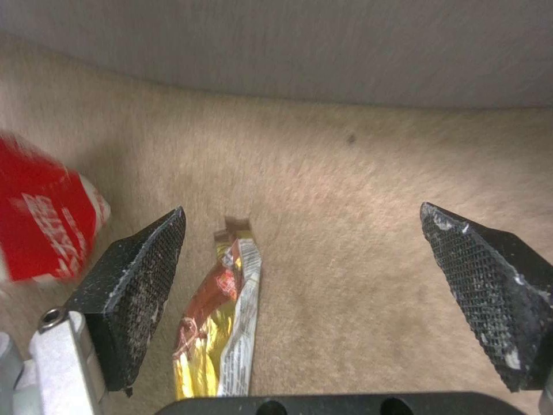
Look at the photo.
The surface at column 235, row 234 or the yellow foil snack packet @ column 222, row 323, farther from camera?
surface at column 235, row 234

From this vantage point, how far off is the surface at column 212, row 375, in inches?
9.3

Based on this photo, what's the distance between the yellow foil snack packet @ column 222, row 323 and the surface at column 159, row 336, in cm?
6.2

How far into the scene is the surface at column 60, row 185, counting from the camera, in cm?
28.4

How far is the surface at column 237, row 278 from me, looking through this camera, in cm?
27.9

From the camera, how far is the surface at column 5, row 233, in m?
0.223

